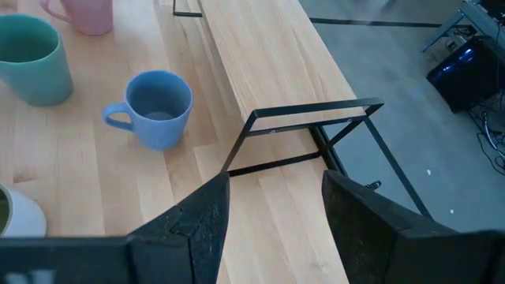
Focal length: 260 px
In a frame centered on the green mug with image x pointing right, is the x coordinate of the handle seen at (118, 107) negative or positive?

Positive

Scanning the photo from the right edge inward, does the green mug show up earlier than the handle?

No

